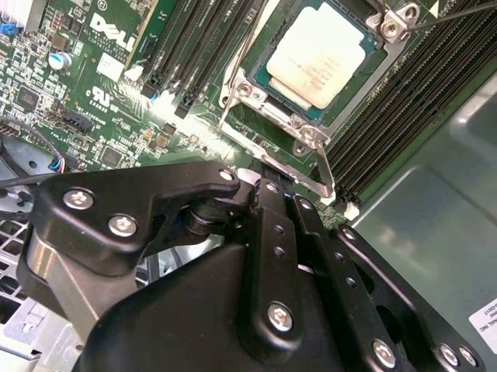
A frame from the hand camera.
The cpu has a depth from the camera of 0.17 m.
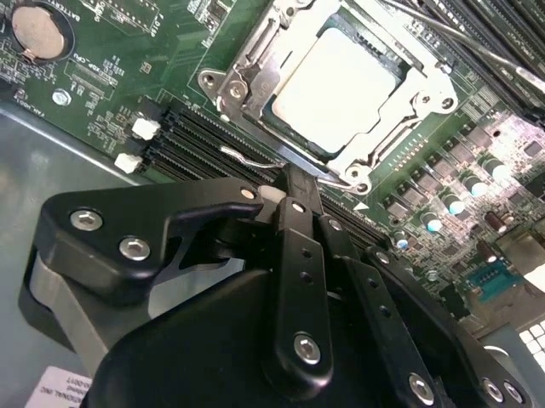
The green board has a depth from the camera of 0.16 m.
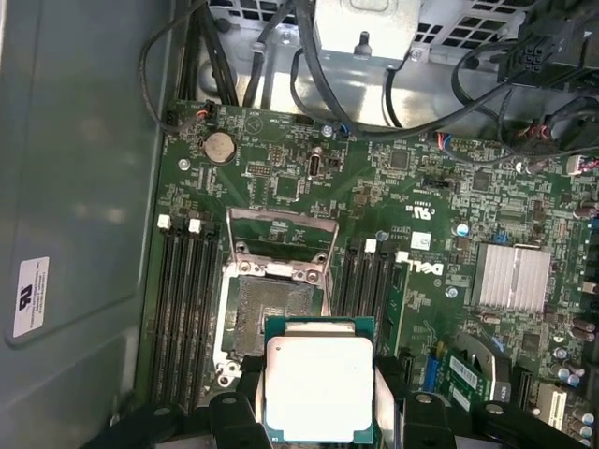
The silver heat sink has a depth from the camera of 0.25 m.
